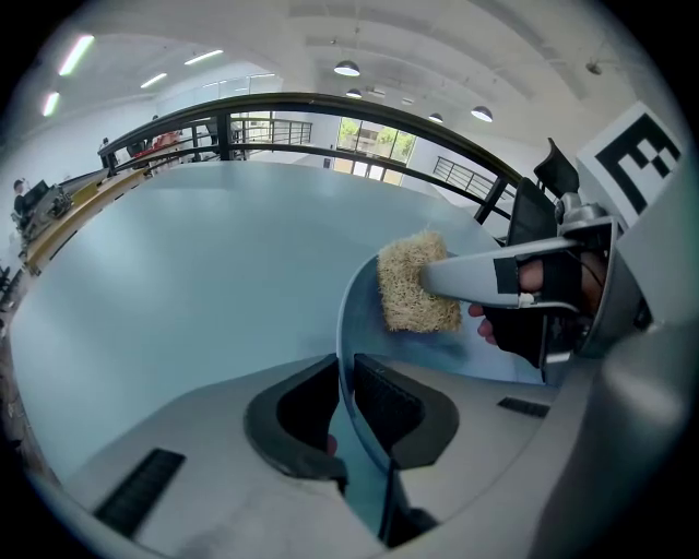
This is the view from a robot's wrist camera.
### Give me the range from the camera to the sponge seen at (413,285). Report lengths in inches. No need to be exact. Just the number.
5

### Give me the range from the camera to point (306,128). Report lengths in inches. No need to be exact. Just the number.
178

### Give me the range from the camera to point (424,213). Report lengths in inches. No need to be exact. Just the number.
15

### Give me the range from the camera to point (329,236). Report lengths in inches. No need to be exact. Just the number.
9

### Give me the range from the camera to point (249,234). Report lengths in inches. No need to be exact. Just the number.
8

